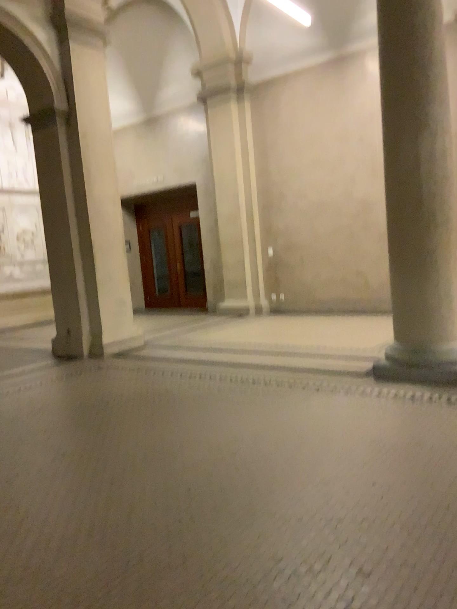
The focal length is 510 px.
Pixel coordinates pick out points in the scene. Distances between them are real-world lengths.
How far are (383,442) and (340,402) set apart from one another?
842 millimetres

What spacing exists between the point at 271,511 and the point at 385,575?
60cm

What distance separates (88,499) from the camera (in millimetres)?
2469

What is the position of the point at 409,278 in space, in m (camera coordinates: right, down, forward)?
(1.49, -0.16, 4.16)

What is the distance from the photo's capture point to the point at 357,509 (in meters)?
2.17

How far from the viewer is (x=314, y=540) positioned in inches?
77.5

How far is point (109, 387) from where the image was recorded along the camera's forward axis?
4641 mm

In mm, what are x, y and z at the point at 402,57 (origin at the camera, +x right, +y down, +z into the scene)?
(1380, -1902, 4008)

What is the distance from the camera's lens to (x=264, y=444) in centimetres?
298

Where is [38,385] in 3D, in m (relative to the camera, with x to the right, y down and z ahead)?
(-1.85, 0.85, 4.95)

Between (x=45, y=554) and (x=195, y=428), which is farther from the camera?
(x=195, y=428)

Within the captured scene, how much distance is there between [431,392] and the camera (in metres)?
3.73

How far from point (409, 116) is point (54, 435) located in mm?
3595

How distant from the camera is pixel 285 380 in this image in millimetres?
4445

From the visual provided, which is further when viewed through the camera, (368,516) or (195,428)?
(195,428)

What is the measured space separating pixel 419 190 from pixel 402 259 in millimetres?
562

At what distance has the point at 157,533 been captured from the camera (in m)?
2.11

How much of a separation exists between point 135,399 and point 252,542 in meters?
2.36

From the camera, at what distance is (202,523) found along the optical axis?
216 cm

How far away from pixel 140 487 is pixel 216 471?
0.40 metres
